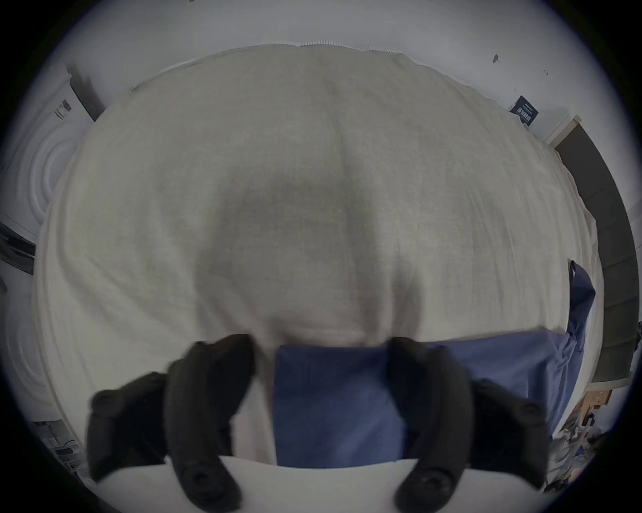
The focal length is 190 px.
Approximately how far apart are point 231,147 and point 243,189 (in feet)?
0.172

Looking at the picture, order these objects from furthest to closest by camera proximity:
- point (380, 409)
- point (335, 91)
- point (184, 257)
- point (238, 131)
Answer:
1. point (335, 91)
2. point (238, 131)
3. point (184, 257)
4. point (380, 409)

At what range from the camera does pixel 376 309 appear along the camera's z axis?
0.105 m

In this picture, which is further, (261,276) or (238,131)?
(238,131)

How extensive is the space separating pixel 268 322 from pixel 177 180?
0.451 ft

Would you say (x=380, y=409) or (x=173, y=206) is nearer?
(x=380, y=409)

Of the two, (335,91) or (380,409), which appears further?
(335,91)

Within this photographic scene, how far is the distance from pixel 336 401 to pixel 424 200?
0.149m

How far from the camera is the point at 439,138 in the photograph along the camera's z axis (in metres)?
0.158

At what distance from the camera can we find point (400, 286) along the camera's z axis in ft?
0.357

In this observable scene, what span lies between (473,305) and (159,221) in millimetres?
247

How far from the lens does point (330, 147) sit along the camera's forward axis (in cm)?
13.7

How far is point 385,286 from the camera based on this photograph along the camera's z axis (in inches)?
4.26

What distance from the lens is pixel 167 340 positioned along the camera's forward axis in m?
0.090

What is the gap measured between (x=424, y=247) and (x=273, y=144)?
141mm

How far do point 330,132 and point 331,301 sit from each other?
0.139m

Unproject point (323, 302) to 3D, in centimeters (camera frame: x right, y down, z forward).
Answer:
(0.1, 2.5, 10.4)

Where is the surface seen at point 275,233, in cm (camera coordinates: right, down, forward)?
(-2.8, -1.5, 11.3)

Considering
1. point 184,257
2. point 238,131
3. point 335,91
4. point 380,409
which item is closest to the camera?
point 380,409

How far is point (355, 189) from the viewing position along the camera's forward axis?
0.126m

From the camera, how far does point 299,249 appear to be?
0.366 ft

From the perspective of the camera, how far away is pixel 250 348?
0.094 metres

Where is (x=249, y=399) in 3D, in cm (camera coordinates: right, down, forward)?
(-4.2, 8.4, 8.6)
